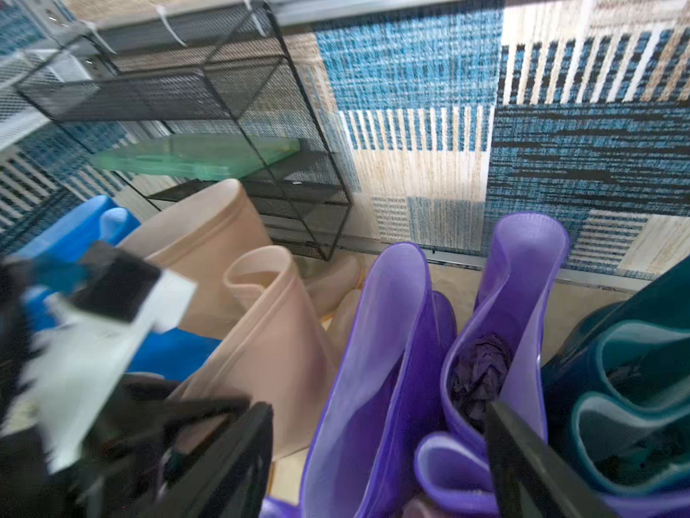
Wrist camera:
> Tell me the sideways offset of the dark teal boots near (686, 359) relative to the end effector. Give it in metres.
0.170 right
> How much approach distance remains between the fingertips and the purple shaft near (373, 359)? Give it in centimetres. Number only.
9.4
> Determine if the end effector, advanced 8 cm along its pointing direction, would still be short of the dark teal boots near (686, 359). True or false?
false
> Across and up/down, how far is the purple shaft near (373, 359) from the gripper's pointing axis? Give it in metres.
0.006 left, 0.067 down
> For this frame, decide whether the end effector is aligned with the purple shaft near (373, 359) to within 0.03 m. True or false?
false
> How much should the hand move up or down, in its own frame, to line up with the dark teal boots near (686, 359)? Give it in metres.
0.032 down
